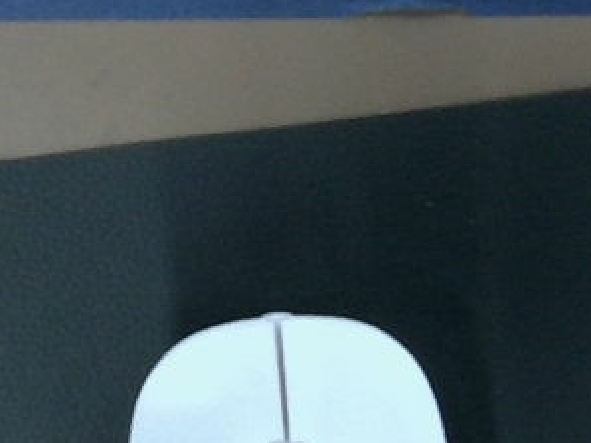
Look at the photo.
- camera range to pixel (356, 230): 17.1 cm
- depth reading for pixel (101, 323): 17.0 cm
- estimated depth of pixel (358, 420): 15.4 cm
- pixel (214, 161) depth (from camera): 16.8 cm
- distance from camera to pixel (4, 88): 16.4 cm
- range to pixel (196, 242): 16.9 cm
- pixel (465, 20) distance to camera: 16.8 cm
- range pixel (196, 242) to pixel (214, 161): 1.5 cm
